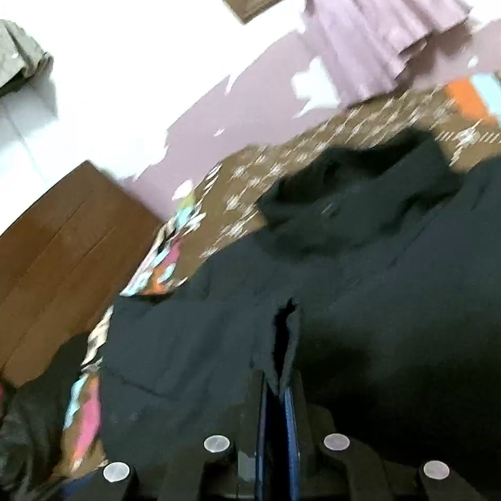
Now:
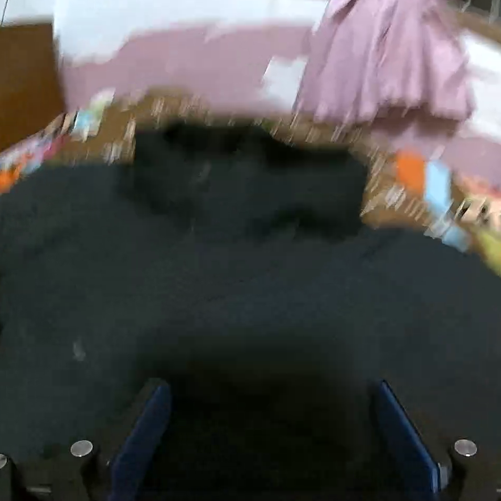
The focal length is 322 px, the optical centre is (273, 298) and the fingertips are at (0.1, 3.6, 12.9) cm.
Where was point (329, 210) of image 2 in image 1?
[429, 182]
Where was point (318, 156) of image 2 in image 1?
[396, 147]
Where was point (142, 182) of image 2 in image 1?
[285, 239]
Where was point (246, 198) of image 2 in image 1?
[370, 209]
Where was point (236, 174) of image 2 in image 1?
[352, 197]
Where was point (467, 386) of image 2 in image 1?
out of view
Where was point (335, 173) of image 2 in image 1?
[415, 149]
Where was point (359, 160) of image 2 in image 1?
[425, 127]
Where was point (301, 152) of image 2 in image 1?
[384, 152]
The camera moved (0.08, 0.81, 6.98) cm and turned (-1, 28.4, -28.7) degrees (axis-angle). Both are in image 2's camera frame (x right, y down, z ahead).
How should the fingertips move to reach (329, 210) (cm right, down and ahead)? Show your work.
Match in image 1: (429, 182)
Lens distortion: too large to triangulate
Estimated depth ≈ 26.7 cm
Right of the camera ≈ 4.8 cm
Down from the camera ≈ -7.6 cm
From the fingertips = (right, down, depth) - fingertips = (4.8, -7.6, 26.7) - (0.1, 3.6, 12.9) = (4.7, -11.2, 13.8) cm
Would the fingertips close on that exact spot? no
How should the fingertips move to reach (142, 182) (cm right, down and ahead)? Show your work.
Match in image 1: (285, 239)
Lens distortion: too large to triangulate
Estimated depth ≈ 29.6 cm
Right of the camera ≈ -13.4 cm
Down from the camera ≈ -11.9 cm
From the fingertips = (right, down, depth) - fingertips = (-13.4, -11.9, 29.6) - (0.1, 3.6, 12.9) = (-13.5, -15.5, 16.7) cm
Would the fingertips close on that exact spot? no
